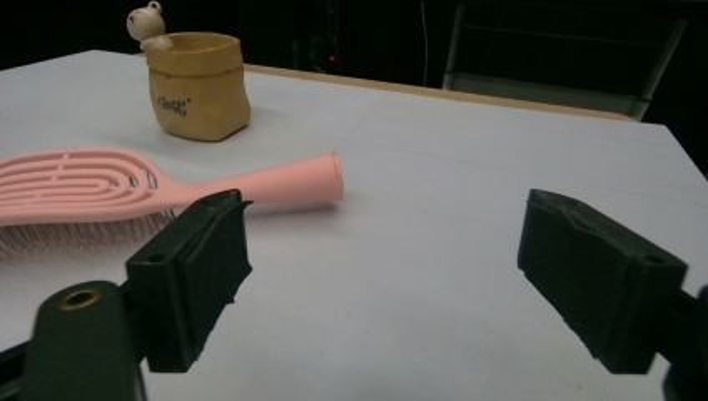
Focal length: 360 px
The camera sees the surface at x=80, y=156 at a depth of 8.6 in.
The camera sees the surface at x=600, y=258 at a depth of 2.9 in.
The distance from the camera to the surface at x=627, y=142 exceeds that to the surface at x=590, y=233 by 9.7 in.
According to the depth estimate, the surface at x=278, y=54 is 61.3 in from the camera.
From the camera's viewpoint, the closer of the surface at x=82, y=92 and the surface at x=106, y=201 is the surface at x=106, y=201.
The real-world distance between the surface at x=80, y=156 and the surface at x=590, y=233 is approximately 10.3 in.
